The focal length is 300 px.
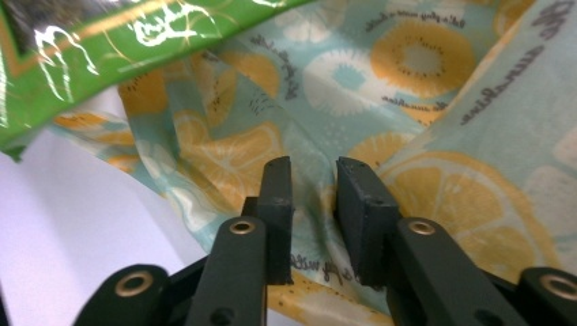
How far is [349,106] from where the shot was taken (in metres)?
0.132

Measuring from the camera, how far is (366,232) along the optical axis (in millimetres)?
72

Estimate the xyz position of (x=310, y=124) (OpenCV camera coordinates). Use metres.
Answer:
(0.010, -0.016, 0.125)

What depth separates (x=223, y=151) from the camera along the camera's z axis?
0.116 meters

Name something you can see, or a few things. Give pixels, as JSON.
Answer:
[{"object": "green bag", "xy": [102, 55]}]

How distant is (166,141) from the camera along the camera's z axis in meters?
0.117

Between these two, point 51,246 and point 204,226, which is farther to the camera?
point 51,246

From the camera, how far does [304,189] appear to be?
97 millimetres

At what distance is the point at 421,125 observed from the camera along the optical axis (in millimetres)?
113

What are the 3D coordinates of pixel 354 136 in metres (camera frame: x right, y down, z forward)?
(0.026, -0.010, 0.117)

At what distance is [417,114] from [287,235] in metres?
0.084

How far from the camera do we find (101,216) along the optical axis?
0.432 ft

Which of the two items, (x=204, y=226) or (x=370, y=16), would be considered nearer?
(x=204, y=226)

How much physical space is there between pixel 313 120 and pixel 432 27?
8.1cm

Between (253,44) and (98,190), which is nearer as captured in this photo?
(98,190)

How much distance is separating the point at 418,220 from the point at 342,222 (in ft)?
0.076

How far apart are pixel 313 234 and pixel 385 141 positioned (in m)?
0.043

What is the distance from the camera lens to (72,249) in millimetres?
126
